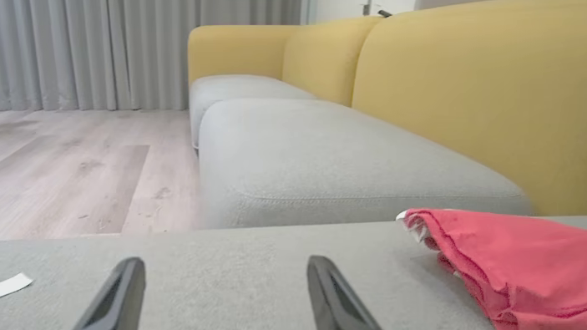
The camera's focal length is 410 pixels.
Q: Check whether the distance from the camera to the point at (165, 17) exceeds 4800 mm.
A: No
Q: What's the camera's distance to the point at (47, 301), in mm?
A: 278 mm
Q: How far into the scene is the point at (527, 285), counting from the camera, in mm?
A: 285 mm
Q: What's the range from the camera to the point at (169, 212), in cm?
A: 141.6 cm
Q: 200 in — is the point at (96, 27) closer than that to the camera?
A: Yes
